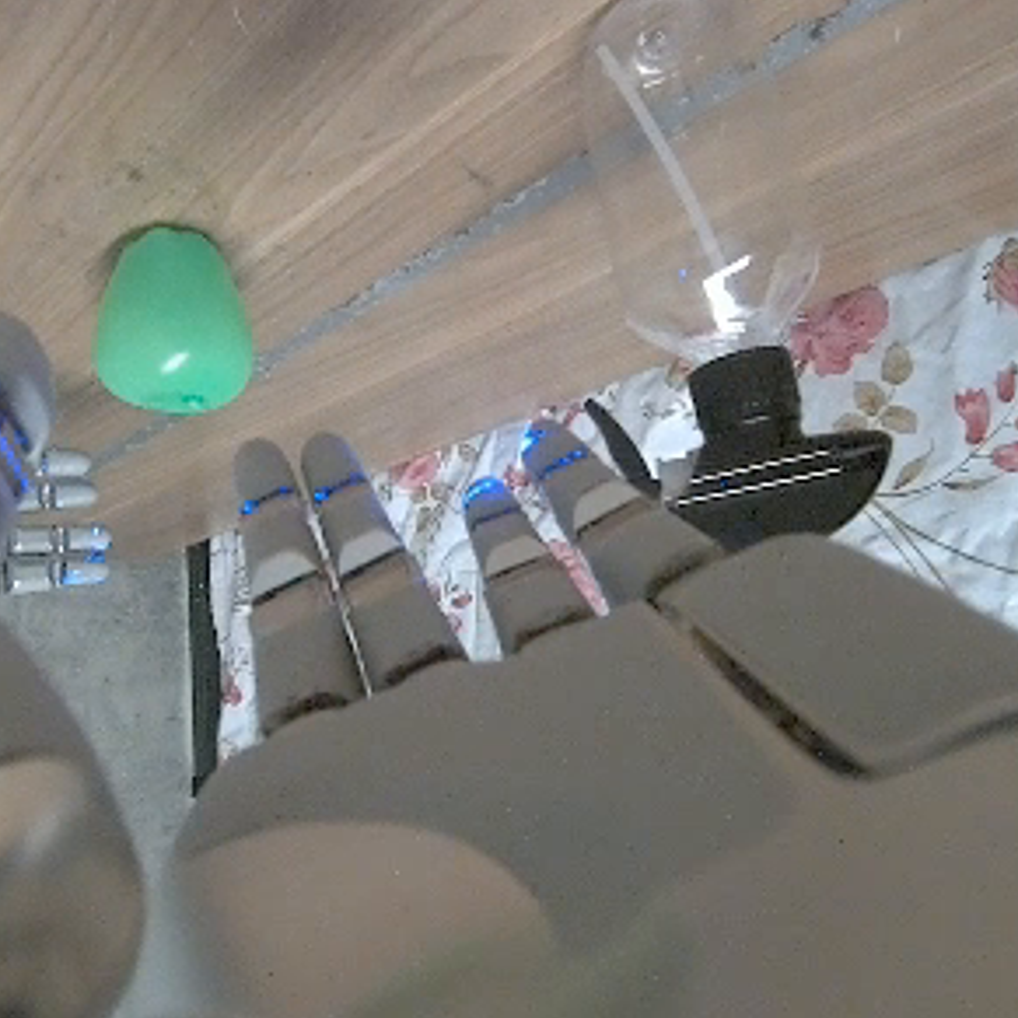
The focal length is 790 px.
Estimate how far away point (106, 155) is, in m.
0.305
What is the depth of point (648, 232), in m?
0.261
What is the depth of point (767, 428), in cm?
23.3
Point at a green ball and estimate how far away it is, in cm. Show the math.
Location: (173, 348)
Edges: (99, 320), (246, 320)
Apparent size = 246 - 99 = 147 px
Real size ~ 6.1 cm
Distance = focal length * real size / apparent size = 790 * 6.1 / 147 = 32.8 cm
